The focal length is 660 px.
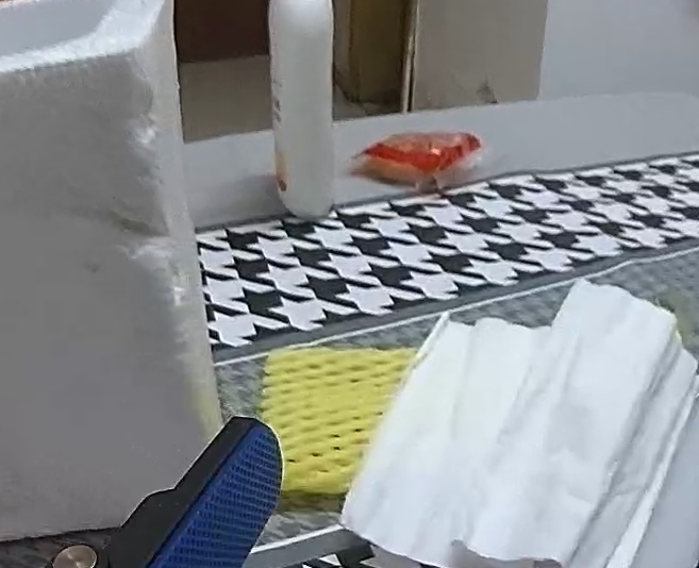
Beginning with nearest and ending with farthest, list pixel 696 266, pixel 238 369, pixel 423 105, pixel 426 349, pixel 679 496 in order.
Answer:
pixel 679 496, pixel 426 349, pixel 238 369, pixel 696 266, pixel 423 105

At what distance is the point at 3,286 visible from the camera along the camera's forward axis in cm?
16.4

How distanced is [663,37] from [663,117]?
1072mm

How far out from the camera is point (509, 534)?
185 millimetres

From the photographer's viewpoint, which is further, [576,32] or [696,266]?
[576,32]

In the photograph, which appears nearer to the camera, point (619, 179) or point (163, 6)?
point (163, 6)

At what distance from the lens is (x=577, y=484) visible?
0.184 m

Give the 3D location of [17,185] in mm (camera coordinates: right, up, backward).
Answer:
(-87, 22, -152)

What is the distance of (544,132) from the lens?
53.2 centimetres

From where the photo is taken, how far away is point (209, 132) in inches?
106.56

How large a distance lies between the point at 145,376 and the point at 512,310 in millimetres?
197

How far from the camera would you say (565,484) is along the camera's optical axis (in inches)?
7.31

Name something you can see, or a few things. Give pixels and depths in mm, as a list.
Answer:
- pump bottle (302, 62): 361 mm

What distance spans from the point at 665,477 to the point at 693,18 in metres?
1.607

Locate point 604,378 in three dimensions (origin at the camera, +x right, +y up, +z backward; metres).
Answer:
(0.086, -0.033, -0.210)

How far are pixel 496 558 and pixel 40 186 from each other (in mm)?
163

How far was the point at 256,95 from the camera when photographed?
3.113m

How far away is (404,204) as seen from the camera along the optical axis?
0.428 m
